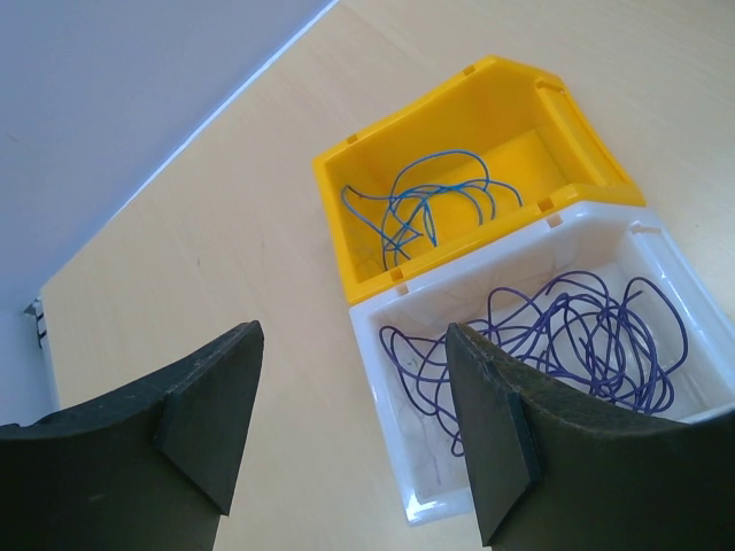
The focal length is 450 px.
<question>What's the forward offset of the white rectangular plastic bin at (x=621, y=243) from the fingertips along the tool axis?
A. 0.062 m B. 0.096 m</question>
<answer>B</answer>
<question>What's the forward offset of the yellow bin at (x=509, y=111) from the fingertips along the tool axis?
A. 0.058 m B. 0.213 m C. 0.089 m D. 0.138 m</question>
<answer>B</answer>
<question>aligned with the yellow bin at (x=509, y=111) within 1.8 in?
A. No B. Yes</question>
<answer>A</answer>
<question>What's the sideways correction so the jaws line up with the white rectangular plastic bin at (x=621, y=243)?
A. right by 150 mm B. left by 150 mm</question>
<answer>A</answer>
